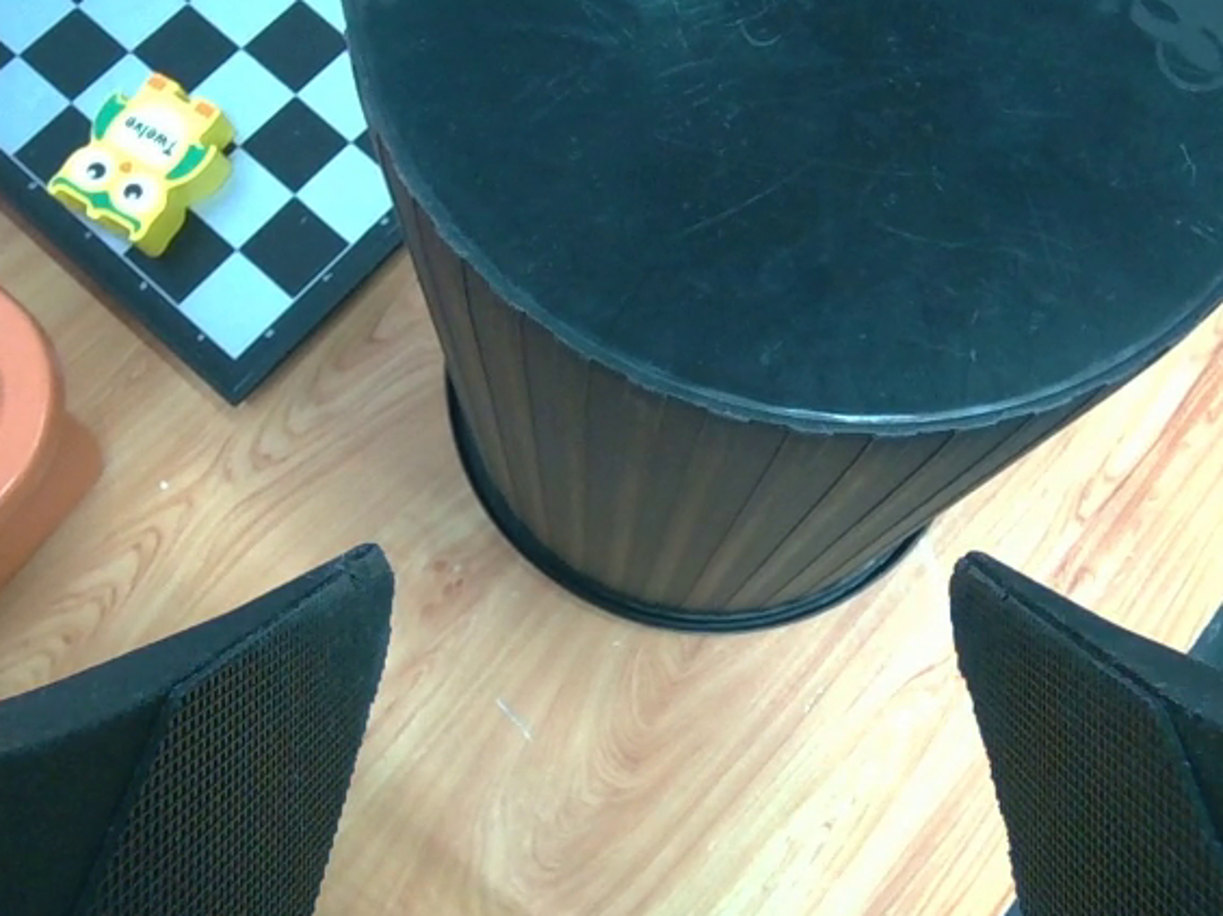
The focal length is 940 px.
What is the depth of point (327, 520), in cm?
41.1
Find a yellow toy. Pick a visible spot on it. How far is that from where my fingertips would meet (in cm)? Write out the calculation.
Where the fingertips would meet: at (667, 563), depth ~ 14.9 cm
Yellow toy: at (146, 163), depth ~ 39.8 cm
Forward = object depth - fingertip depth = 39.8 - 14.9 = 24.9 cm
Right of the fingertips ~ -22.5 cm
Down from the fingertips ~ -14.0 cm
Total distance = sqrt(forward**2 + right**2 + down**2) = sqrt(24.9**2 + (-22.5)**2 + (-14.0)**2) = 36.4 cm
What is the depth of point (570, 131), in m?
0.161
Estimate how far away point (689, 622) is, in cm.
39.9
